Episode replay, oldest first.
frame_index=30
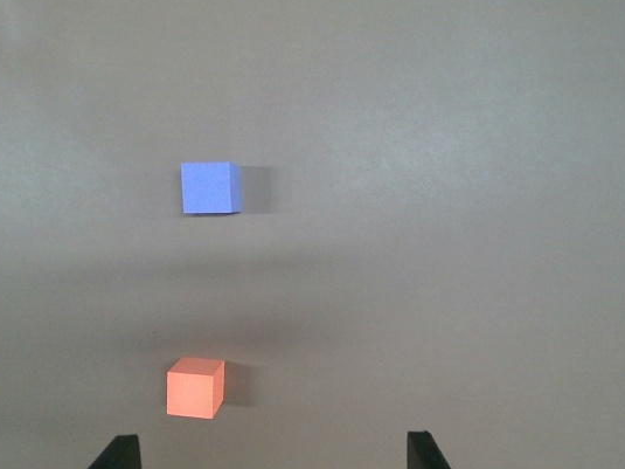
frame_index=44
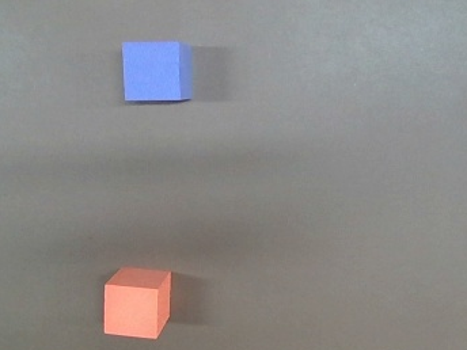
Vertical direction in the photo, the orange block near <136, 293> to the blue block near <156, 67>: up.
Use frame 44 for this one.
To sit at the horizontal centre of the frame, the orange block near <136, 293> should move right.
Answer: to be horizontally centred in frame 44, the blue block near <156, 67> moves right.
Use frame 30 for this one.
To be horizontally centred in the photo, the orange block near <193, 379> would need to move right.
